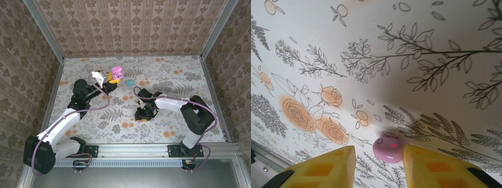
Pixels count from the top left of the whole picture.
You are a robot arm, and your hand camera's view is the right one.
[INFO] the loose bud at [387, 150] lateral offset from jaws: right: 0.5 cm
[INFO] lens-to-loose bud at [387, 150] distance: 9.6 cm
